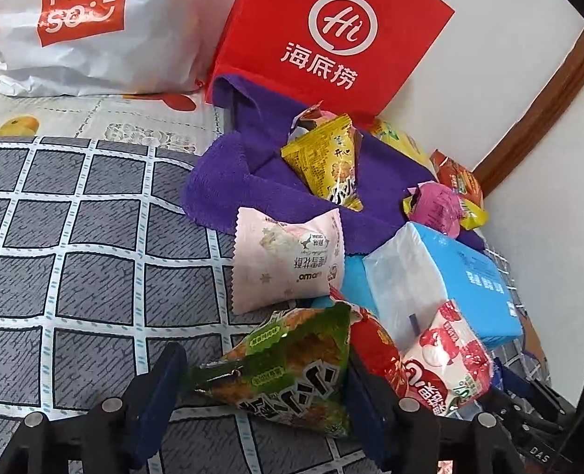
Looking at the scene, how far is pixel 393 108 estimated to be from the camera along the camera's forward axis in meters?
0.486

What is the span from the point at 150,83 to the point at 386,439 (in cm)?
33.9

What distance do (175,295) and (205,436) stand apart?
0.223ft

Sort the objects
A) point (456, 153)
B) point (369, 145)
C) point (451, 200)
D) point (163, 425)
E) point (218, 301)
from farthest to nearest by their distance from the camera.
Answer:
point (456, 153) → point (369, 145) → point (451, 200) → point (218, 301) → point (163, 425)

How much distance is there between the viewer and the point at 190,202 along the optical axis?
0.161m

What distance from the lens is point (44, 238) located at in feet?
0.346

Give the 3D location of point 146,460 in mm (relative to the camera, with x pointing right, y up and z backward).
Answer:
(-37, -58, -50)

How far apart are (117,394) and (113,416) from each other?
0.041 meters

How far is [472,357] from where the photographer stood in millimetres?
124

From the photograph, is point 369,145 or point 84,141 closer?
point 84,141

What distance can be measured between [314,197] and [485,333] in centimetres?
14.7

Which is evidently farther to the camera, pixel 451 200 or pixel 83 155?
pixel 451 200

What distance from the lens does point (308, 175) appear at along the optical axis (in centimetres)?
23.4

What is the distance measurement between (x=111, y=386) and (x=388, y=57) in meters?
0.411

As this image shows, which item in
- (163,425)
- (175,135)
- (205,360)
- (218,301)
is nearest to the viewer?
(163,425)

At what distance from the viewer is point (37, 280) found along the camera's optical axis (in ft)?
0.302

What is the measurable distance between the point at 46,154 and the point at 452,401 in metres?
0.291

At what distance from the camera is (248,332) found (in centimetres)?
13.5

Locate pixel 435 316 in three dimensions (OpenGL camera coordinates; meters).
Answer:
(0.080, -0.041, -0.138)

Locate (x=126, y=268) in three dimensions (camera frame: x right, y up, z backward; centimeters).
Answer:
(-8.0, -1.4, -12.2)

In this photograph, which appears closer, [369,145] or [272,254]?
[272,254]

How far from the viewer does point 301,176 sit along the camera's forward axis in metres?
0.242

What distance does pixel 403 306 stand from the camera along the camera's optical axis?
175mm
